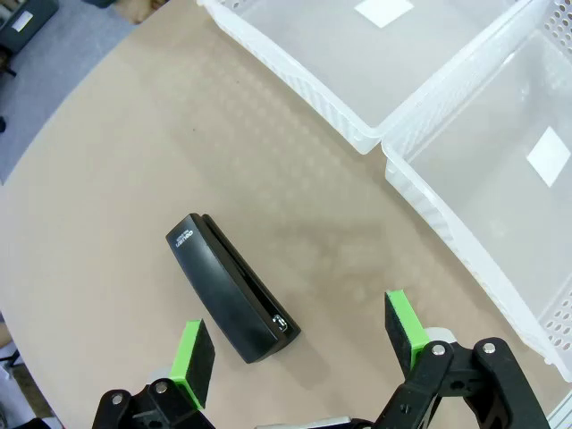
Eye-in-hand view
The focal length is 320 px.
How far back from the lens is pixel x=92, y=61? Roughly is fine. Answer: Approx. 55 inches.
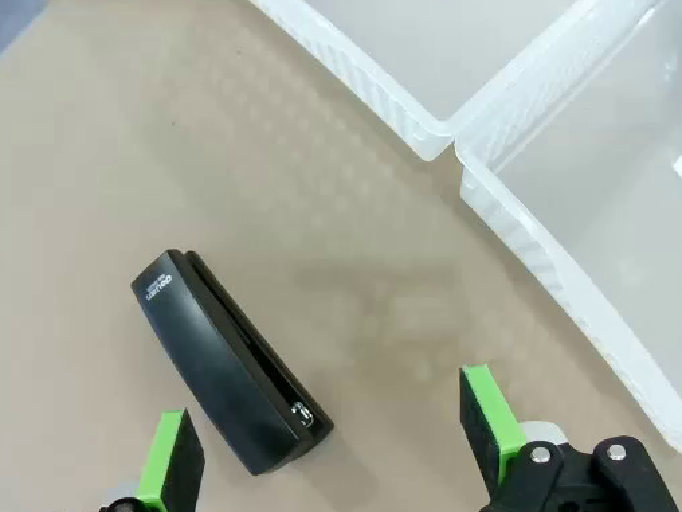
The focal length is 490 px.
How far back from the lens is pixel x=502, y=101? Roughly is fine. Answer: Approx. 7 inches.
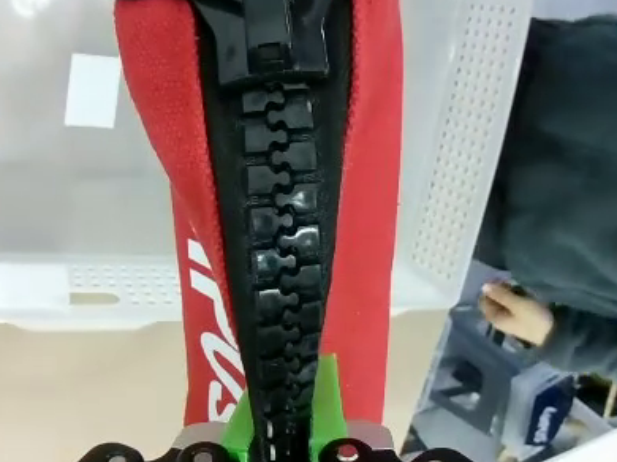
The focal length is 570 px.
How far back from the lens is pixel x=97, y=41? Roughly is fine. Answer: Approx. 14 inches.
